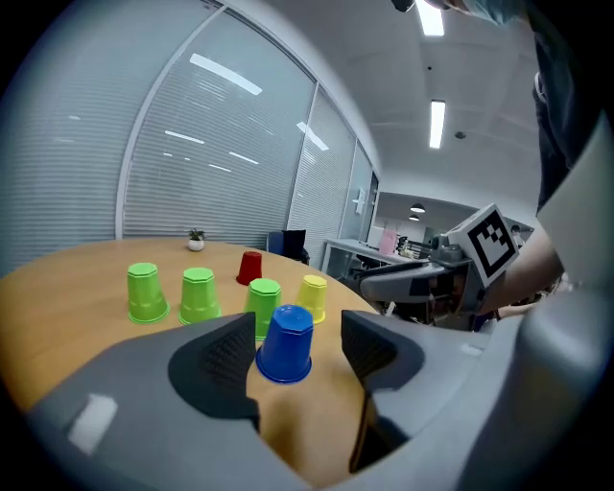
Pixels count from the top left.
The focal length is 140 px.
what is distance of the spot at column 368, row 235 to the camera
No need to be exact. -> approximately 366 centimetres
I'd like the distance from the camera to the blue cup seen at column 285, row 342. No need to be exact. -> approximately 13 centimetres
What's the distance to the spot at column 375, row 155 from the camera position? No need to be exact. -> approximately 290 centimetres
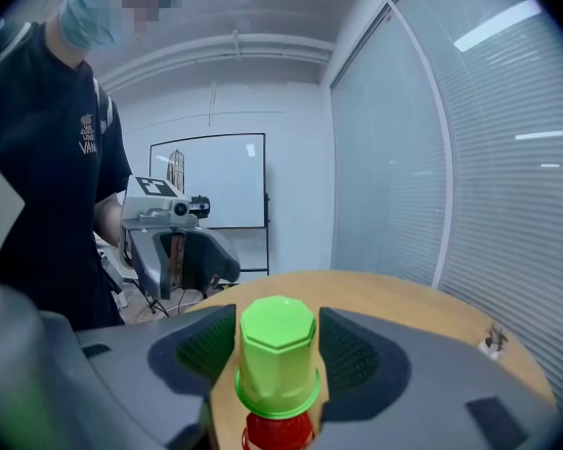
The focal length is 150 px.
what is distance of the spot at column 203, row 316 to the camera
No need to be exact. -> approximately 8 centimetres
I'd like the distance from the camera to the light green cup seen at column 278, row 361. No need to be exact. -> approximately 8 centimetres
What's the distance to the spot at column 315, row 268 from the camera position? No need to be exact. -> approximately 163 centimetres
